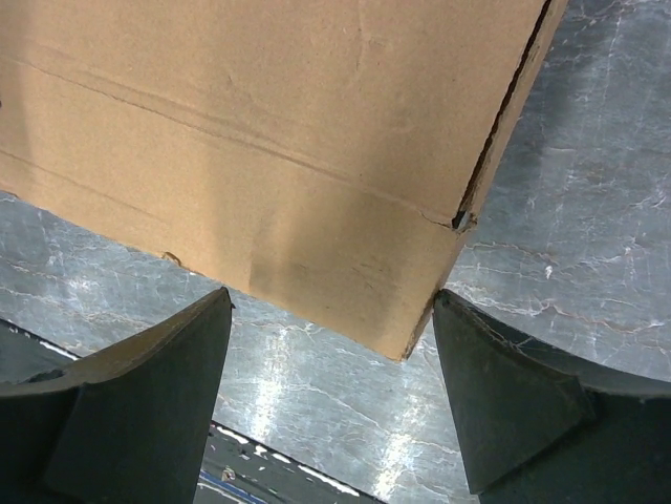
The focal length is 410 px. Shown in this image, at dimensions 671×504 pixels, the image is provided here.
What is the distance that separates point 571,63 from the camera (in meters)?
0.16

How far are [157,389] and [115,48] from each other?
0.13m

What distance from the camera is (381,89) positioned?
4.87 inches

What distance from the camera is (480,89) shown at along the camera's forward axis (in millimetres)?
115

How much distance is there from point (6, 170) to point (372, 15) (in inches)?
6.77

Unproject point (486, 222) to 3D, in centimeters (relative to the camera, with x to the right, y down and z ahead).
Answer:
(7.3, -1.5, 19.7)

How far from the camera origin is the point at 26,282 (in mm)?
325

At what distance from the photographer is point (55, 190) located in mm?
175

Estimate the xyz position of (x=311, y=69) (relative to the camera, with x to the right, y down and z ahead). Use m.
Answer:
(-0.008, -0.059, 0.130)

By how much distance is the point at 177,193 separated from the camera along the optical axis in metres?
0.16

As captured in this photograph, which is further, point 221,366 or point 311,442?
point 311,442

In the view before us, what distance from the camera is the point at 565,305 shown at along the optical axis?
200mm

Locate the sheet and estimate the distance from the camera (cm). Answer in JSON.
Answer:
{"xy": [262, 105], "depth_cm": 13.9}

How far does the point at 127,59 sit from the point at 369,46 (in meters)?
0.09

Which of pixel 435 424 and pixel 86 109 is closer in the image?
pixel 86 109

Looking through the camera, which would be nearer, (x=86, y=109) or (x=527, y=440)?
(x=527, y=440)

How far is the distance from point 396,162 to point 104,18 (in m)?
0.12

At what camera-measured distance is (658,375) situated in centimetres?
19.8
